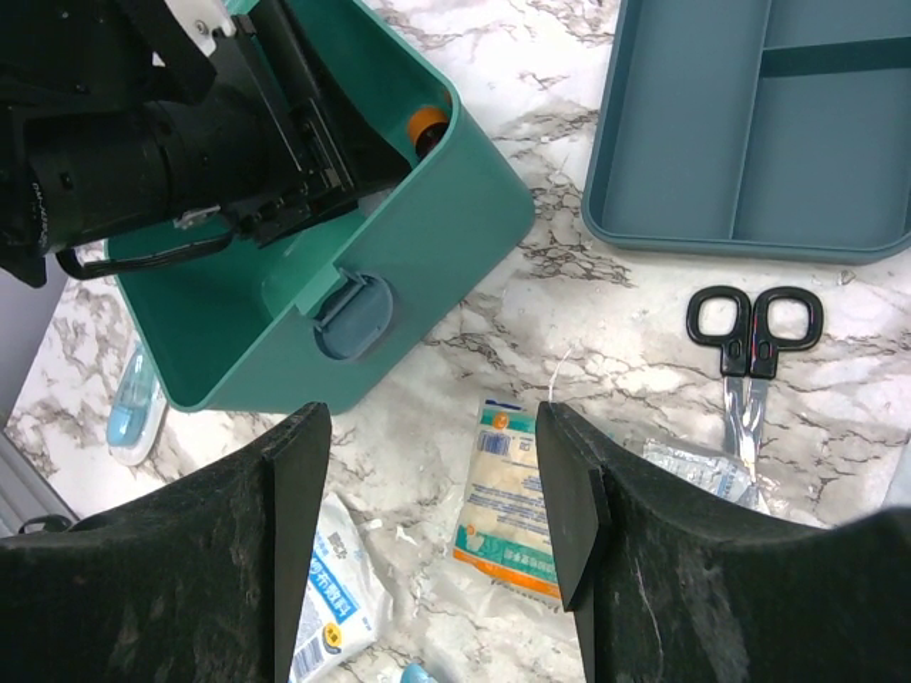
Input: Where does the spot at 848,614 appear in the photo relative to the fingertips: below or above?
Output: below
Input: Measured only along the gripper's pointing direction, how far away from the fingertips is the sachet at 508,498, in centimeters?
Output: roughly 4.9 centimeters
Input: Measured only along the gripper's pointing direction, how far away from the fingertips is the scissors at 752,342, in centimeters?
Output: roughly 9.7 centimeters
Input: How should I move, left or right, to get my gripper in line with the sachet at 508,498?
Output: right
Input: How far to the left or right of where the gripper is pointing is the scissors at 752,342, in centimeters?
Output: right by 15.8 centimeters
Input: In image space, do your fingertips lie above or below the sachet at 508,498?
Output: above
